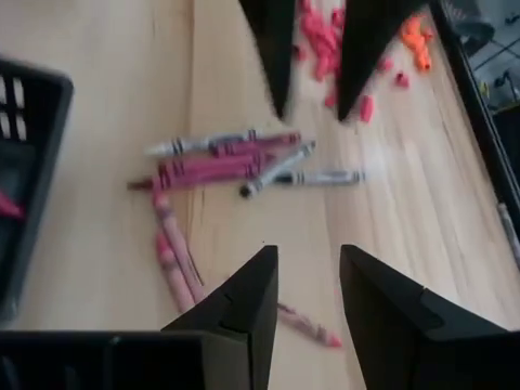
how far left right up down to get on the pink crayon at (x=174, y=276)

0.070 metres left, then 0.058 metres down

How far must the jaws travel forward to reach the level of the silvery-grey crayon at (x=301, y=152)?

0.188 metres

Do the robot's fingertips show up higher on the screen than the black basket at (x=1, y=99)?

no

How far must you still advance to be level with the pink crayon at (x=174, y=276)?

0.076 metres

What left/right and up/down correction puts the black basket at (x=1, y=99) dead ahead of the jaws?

0.142 metres left, then 0.042 metres up

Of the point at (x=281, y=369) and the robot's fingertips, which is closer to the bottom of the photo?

the point at (x=281, y=369)

